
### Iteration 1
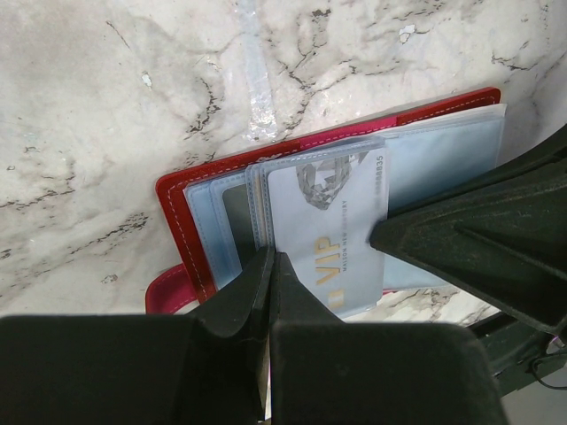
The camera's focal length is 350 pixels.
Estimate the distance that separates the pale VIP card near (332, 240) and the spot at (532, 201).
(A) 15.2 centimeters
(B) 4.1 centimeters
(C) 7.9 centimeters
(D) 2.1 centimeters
(C) 7.9 centimeters
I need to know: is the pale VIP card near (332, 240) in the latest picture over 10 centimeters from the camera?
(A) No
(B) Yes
(B) Yes

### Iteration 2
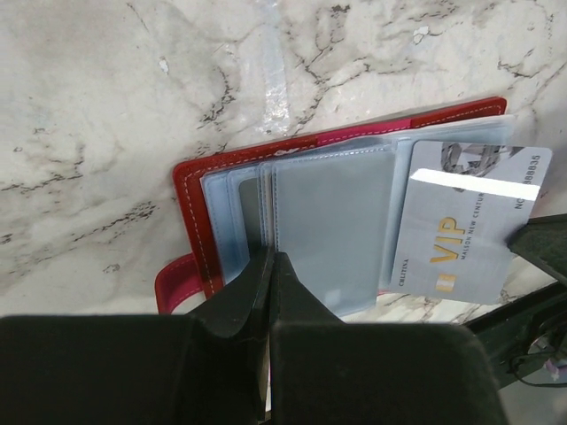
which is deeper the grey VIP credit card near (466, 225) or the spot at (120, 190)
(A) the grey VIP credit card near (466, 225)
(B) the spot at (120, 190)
(A) the grey VIP credit card near (466, 225)
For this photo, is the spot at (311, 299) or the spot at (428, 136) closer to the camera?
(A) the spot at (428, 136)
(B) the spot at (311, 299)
(B) the spot at (311, 299)
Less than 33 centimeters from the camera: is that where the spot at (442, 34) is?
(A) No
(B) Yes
(B) Yes
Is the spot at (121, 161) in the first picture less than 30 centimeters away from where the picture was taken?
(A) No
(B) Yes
(B) Yes
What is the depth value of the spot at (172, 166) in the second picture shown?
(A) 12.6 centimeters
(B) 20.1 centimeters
(A) 12.6 centimeters
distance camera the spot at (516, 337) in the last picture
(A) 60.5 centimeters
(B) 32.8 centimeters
(B) 32.8 centimeters
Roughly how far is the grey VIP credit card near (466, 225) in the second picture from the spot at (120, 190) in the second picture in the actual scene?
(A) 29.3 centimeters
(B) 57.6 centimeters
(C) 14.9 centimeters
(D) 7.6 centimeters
(C) 14.9 centimeters
